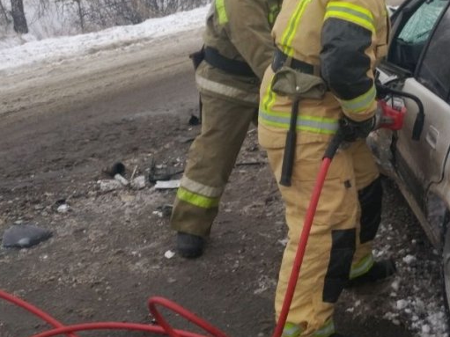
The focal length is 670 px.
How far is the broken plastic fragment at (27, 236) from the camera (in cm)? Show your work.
Edges: (2, 236), (52, 236)
Real size ≈ 31.2 cm
Size in pixels = 52 - 2 = 50 px
Depth = focal length · real size / size in pixels = 670 · 31.2 / 50 = 418.1 cm
